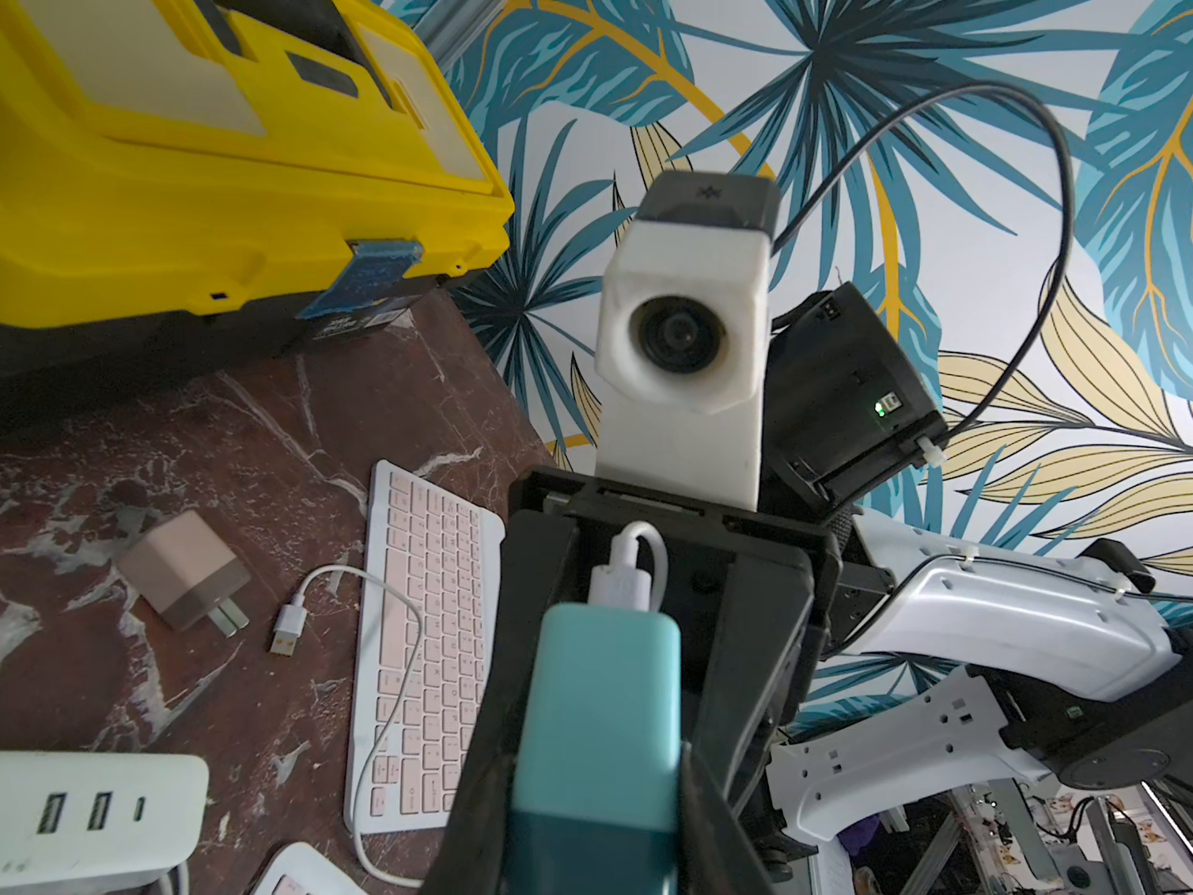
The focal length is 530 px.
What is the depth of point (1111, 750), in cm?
31.3
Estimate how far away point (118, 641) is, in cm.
25.4
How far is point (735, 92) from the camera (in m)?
0.555
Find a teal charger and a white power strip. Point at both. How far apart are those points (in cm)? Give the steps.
Teal charger: at (593, 836), depth ~ 7.8 cm
White power strip: at (92, 828), depth ~ 20.3 cm
Difference across the image ~ 20.6 cm
Depth difference = 20.3 - 7.8 = 12.5 cm
Total distance = sqrt(difference across the image**2 + depth difference**2) = sqrt(20.6**2 + 12.5**2) = 24.1 cm
